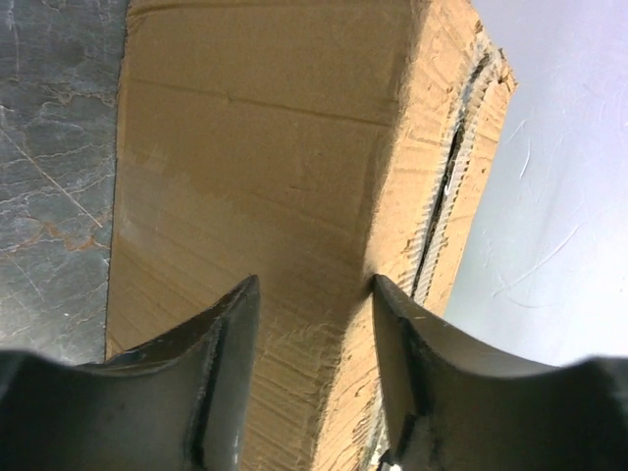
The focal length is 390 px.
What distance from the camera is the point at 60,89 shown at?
0.191 metres

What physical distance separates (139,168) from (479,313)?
72.4cm

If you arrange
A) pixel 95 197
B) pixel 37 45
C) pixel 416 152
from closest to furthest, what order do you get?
pixel 416 152
pixel 37 45
pixel 95 197

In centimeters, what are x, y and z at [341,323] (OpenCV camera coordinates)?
(0.8, 3.3, 14.4)

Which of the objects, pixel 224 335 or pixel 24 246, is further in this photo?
pixel 24 246

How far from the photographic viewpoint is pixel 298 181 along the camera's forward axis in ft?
0.476

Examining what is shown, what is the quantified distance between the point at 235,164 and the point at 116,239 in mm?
119

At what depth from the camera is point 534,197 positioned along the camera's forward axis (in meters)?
0.683

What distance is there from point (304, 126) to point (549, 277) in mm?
707

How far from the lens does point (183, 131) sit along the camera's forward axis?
0.606 ft

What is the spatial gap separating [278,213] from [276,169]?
17 millimetres

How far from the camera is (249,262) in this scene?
16.4 cm

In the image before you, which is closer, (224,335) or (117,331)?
(224,335)

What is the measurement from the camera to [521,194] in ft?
2.271

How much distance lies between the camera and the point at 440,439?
6.8 cm

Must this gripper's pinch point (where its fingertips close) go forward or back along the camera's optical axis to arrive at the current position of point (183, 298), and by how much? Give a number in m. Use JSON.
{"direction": "forward", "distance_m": 0.048}

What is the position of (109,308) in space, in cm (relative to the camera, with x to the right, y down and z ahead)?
(-13.9, 4.8, 25.1)

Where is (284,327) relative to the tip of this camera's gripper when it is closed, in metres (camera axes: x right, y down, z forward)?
(-0.012, 0.018, 0.009)

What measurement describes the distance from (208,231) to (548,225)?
679 millimetres

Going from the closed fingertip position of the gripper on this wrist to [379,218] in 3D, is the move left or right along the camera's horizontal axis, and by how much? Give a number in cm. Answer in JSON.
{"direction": "right", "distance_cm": 2.3}

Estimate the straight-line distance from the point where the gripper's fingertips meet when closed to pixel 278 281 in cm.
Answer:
1.6

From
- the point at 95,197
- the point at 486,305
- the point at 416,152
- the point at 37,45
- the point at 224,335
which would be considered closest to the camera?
the point at 224,335

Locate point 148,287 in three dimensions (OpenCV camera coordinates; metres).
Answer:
(-0.097, 0.029, 0.217)

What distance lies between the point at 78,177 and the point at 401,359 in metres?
0.204

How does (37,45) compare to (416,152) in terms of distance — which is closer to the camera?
(416,152)

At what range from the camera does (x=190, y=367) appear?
70mm

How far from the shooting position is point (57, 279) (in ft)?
0.720
